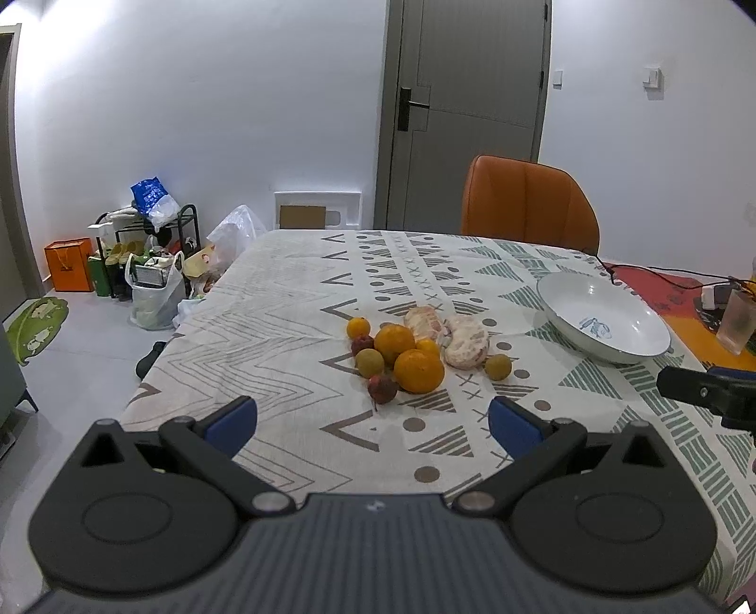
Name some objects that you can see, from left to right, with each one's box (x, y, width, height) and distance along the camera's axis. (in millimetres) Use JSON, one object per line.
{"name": "white plastic bag", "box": [125, 252, 61, 78], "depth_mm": 1477}
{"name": "blue plastic package", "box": [131, 177, 37, 40], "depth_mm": 1469}
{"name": "white plastic bag", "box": [148, 195, 32, 36], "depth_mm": 1547}
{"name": "white plastic bag", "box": [172, 298, 32, 31], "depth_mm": 1433}
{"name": "white plastic bag", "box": [207, 205, 60, 66], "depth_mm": 1579}
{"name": "small yellow fruit", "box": [346, 317, 24, 23], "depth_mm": 356}
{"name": "dark red fruit", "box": [351, 335, 23, 21], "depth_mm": 334}
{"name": "small yellow fruit", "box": [355, 349, 30, 30], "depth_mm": 308}
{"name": "dark red fruit", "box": [368, 375, 30, 29], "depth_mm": 281}
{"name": "orange fruit", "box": [374, 324, 41, 42], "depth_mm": 319}
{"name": "orange fruit", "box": [394, 350, 51, 44], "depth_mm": 290}
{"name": "peeled pomelo segment", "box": [404, 306, 40, 37], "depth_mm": 374}
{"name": "orange fruit", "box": [416, 338, 24, 19], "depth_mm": 333}
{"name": "peeled pomelo segment", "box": [444, 315, 45, 55], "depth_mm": 338}
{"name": "brown leather chair", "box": [461, 155, 138, 100], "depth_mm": 871}
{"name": "small yellow fruit", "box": [484, 354, 28, 27], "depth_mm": 316}
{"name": "white bowl", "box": [537, 272, 133, 92], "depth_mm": 429}

